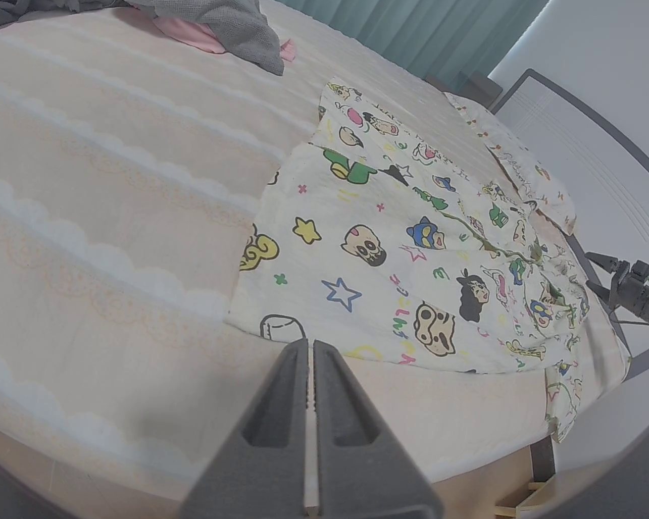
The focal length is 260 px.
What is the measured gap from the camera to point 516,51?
42.66 inches

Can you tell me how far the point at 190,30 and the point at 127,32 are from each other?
90 mm

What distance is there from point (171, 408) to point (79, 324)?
56 mm

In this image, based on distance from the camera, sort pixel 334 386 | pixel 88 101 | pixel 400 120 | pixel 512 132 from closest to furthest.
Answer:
1. pixel 334 386
2. pixel 88 101
3. pixel 400 120
4. pixel 512 132

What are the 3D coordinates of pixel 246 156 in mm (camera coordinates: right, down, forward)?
(-64, -83, 195)

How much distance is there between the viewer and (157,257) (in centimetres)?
12.4

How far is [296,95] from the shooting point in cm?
29.7

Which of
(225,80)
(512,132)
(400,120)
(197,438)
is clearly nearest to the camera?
(197,438)

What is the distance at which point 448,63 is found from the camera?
1301 millimetres

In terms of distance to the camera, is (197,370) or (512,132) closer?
(197,370)

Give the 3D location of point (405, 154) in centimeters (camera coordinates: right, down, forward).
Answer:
(12.0, -14.9, 35.2)

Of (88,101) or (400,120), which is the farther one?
(400,120)

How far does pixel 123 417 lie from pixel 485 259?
1.157ft

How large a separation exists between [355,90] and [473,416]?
0.486 metres

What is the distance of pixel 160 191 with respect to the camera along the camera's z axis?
0.465 feet

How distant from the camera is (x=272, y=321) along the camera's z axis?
139 millimetres

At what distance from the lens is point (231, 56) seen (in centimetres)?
28.9

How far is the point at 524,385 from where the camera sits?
8.55 inches

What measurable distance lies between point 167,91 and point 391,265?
260 millimetres

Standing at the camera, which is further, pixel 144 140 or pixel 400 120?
pixel 400 120

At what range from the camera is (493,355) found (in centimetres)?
20.7

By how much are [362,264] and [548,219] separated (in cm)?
94.3

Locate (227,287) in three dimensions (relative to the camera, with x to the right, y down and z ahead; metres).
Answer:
(-0.052, 0.016, 0.136)
